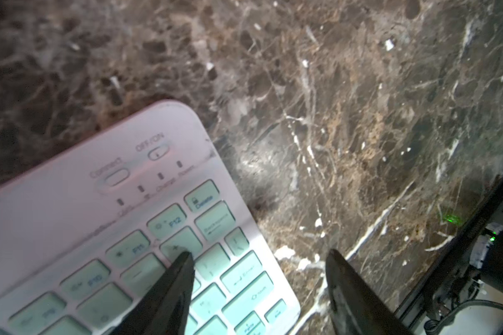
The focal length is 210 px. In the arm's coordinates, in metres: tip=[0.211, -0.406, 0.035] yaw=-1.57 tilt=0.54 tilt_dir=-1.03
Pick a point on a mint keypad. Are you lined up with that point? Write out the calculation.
Mint keypad: at (60, 220)
Going straight down, the gripper lands at: (244, 241)
Error right in the image ~ -0.070 m
Error up in the image ~ 0.028 m
Image right, in the arm's axes = (cos(yaw), sin(yaw)) = (cos(-1.57), sin(-1.57)) = (0.001, -1.000)
Image up, in the arm's axes = (-sin(yaw), cos(yaw)) = (1.000, 0.001)
Move = error right * image right + error up * image up = -0.070 * (0.001, -1.000) + 0.028 * (1.000, 0.001) = (0.028, 0.070) m
Target = tip + move = (0.211, -0.406) + (0.028, 0.070) = (0.239, -0.336) m
Distance to move = sqrt(0.028**2 + 0.070**2) = 0.075 m
Lined up (within 0.02 m)? 0.075 >= 0.02, so no
